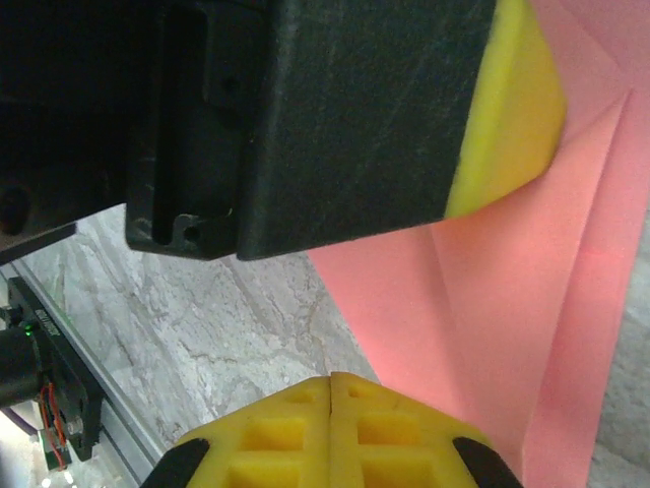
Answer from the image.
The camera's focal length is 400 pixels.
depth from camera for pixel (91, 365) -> Around 29.4 cm.
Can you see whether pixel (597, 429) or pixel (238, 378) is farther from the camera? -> Farther: pixel (238, 378)
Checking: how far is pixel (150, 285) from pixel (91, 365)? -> Around 12.9 cm.
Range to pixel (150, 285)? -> The depth is 21.8 cm.
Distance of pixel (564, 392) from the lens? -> The depth is 9.3 cm.
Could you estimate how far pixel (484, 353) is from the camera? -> It's about 10.4 cm away.
